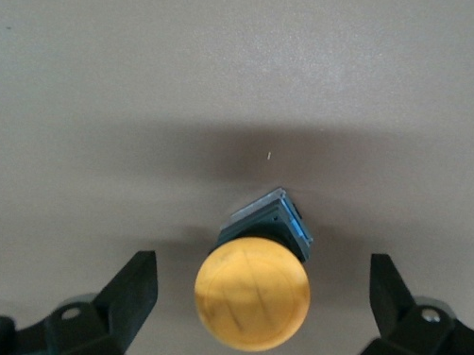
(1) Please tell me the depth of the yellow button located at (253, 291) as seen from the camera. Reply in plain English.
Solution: About 0.117 meters.
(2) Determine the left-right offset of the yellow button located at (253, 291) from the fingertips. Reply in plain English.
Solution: It comes to 0.002 meters left.
